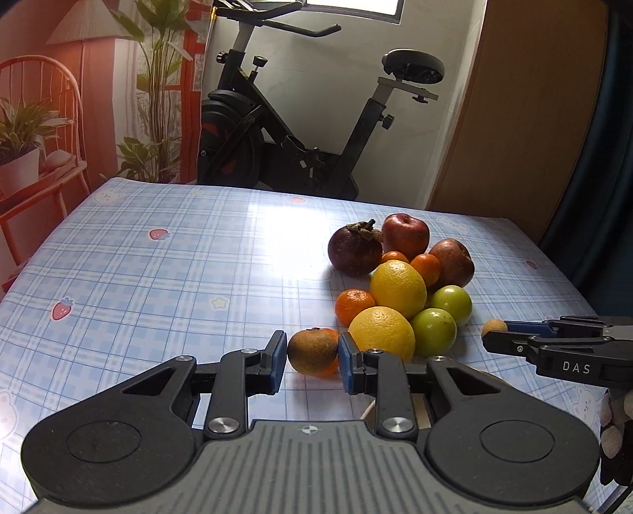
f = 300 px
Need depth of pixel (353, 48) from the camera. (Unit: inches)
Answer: 38.7 in
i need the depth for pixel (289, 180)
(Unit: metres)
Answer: 1.140 m
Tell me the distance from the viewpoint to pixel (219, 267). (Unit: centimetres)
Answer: 32.0 cm
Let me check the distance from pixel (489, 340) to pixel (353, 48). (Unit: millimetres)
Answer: 1252 mm
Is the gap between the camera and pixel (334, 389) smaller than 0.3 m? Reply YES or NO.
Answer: YES
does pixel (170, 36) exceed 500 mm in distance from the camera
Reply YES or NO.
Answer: YES
